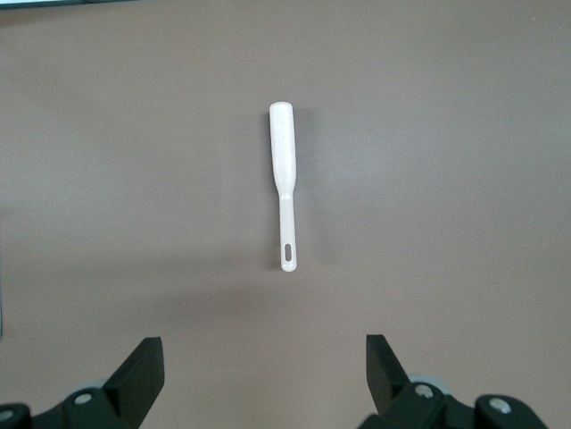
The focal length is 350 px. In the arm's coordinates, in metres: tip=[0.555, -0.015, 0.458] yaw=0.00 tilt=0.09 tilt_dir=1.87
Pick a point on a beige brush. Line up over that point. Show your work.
Beige brush: at (284, 179)
Spot straight below the gripper: (285, 246)
Gap right in the picture ≈ 0.000 m
Gap up in the picture ≈ 0.107 m
Picture right, in the arm's axes = (cos(yaw), sin(yaw)) = (cos(0.00), sin(0.00)) = (1.000, 0.000)
Picture up, in the arm's axes = (-sin(yaw), cos(yaw)) = (0.000, 1.000)
Move = gap right × picture right + gap up × picture up = 0.000 × (1.000, 0.000) + 0.107 × (0.000, 1.000) = (0.000, 0.107) m
New position = tip + move = (0.555, -0.015) + (0.000, 0.107) = (0.555, 0.092) m
Distance to move = √(0.000² + 0.107²) = 0.107 m
Lined up to begin with (within 0.02 m)? 0.107 ≥ 0.02, so no
